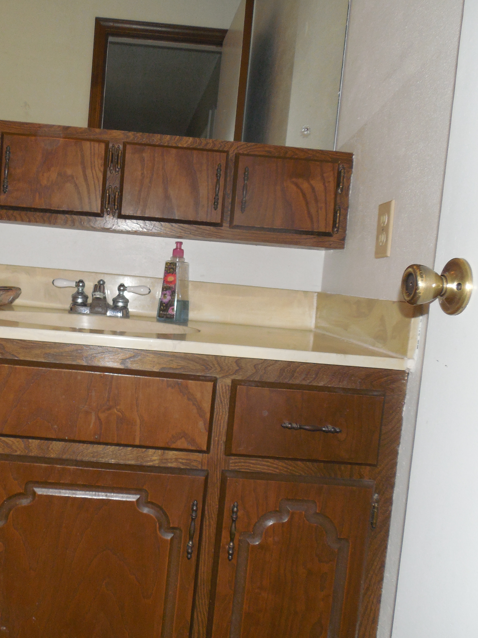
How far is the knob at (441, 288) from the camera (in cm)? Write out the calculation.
Opposite edges: (400, 286), (472, 286)
Real size ≈ 8.6 cm
Apparent size = 472 - 400 = 72 px
Focal length ≈ 610 px
Distance from the camera = focal length * real size / apparent size = 610 * 8.6 / 72 = 72.9 cm
